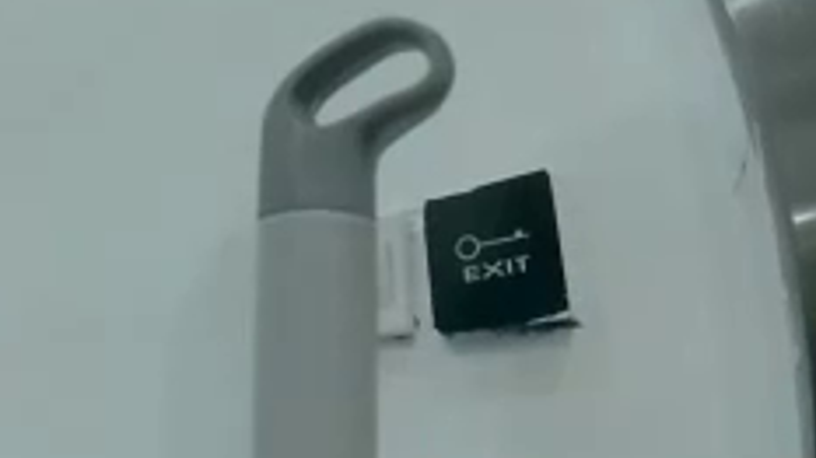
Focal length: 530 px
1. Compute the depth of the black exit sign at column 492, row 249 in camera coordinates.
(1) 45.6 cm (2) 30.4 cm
(2)
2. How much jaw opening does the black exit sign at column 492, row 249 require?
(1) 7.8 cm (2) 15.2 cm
(1)
